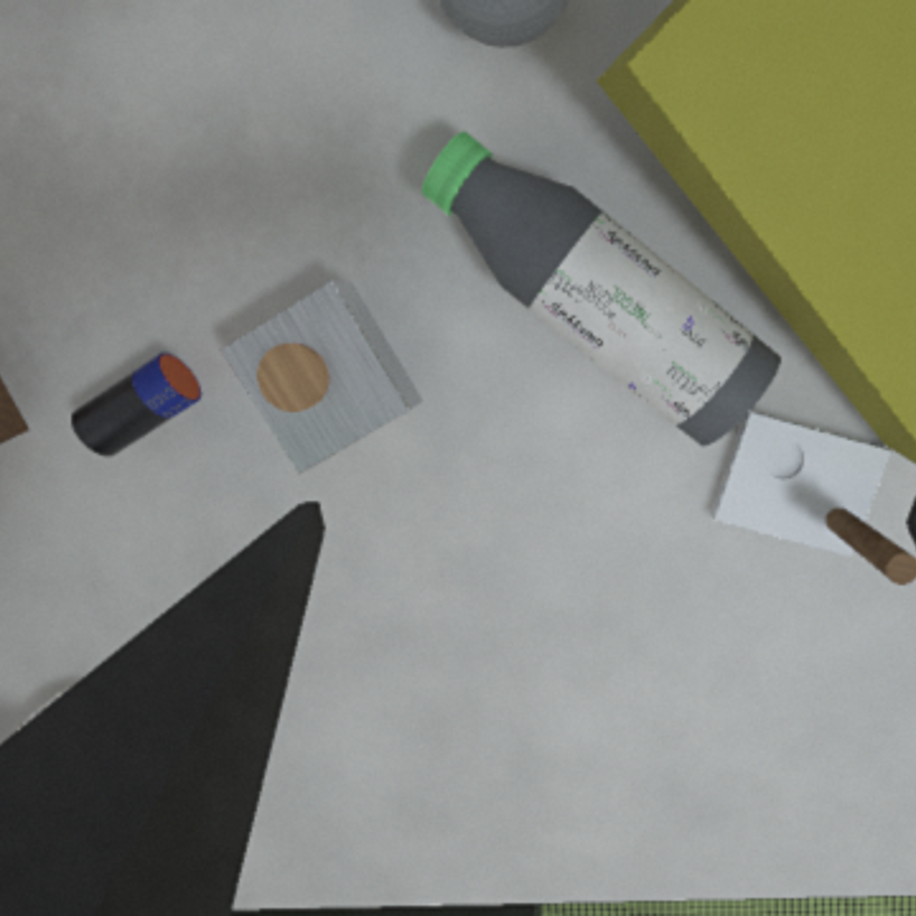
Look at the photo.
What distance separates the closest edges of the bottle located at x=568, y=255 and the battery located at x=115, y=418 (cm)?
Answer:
around 13.6 cm
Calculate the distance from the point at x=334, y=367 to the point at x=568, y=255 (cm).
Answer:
around 10.8 cm
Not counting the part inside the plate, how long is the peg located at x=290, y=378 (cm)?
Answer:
around 0.6 cm
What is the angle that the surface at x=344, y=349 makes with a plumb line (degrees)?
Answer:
around 90 degrees
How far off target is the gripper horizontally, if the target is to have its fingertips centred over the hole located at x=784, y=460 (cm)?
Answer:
around 9.9 cm
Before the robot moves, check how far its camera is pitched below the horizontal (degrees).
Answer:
around 76 degrees
